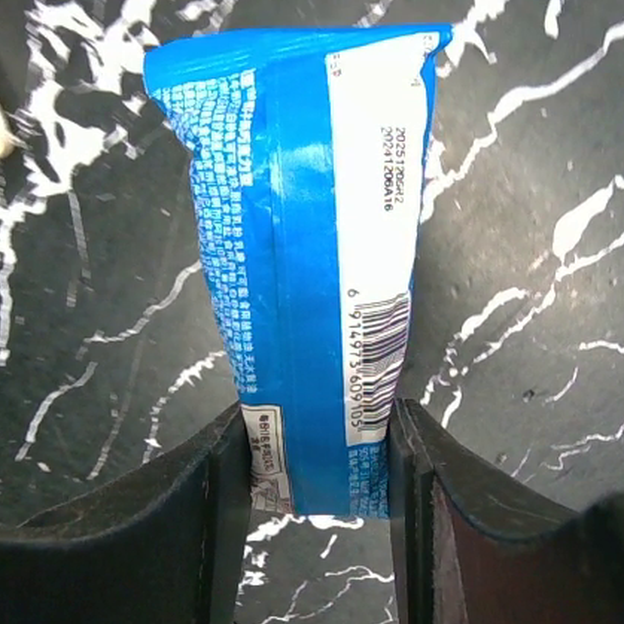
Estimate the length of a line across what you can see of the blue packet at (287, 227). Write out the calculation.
Physical size ≈ 10.4 cm
Endpoints: (273, 510), (298, 30)
Apparent size = √((298 - 273)² + (510 - 30)²) = 481 px
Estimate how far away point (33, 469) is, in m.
0.23
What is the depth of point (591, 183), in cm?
18.9
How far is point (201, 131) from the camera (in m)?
0.11
